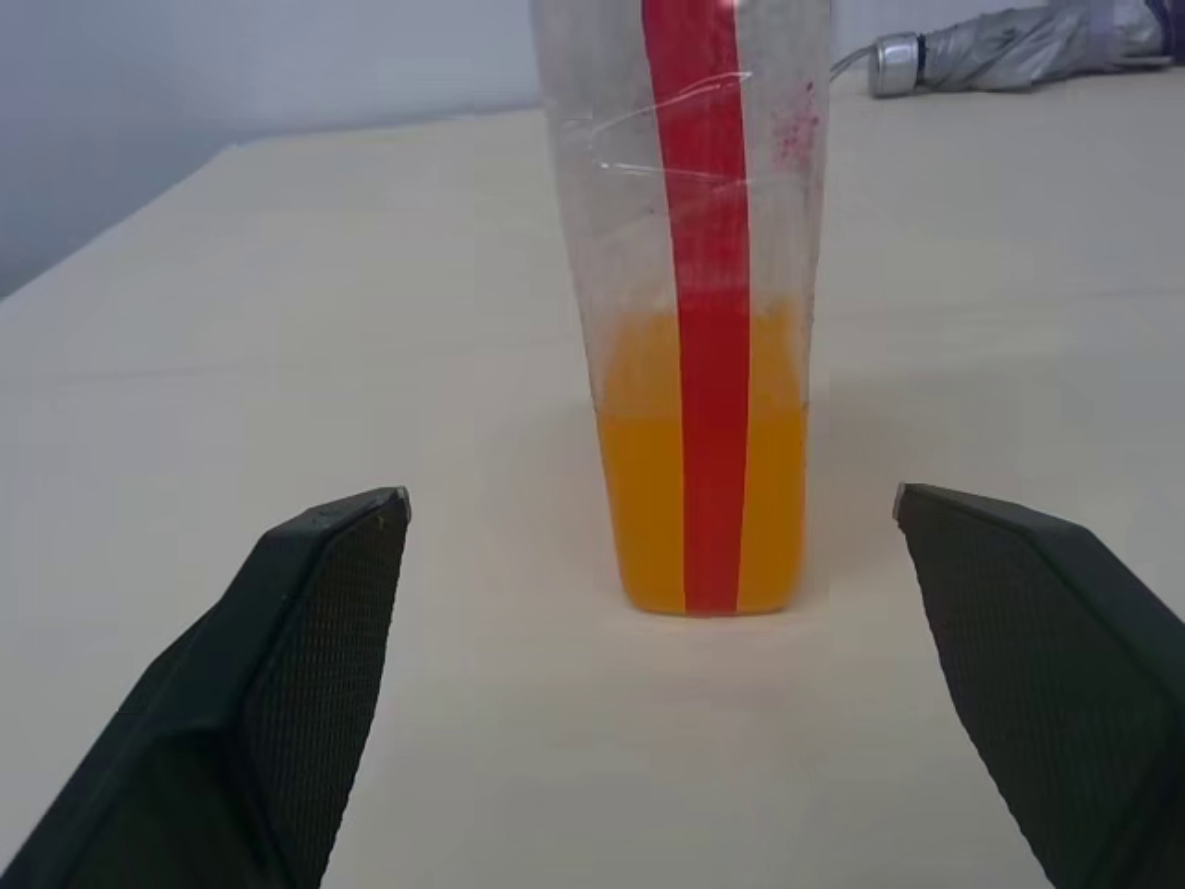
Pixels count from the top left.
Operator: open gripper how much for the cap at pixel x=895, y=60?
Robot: ~1.2 inches
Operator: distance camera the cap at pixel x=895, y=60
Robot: ~18.7 inches
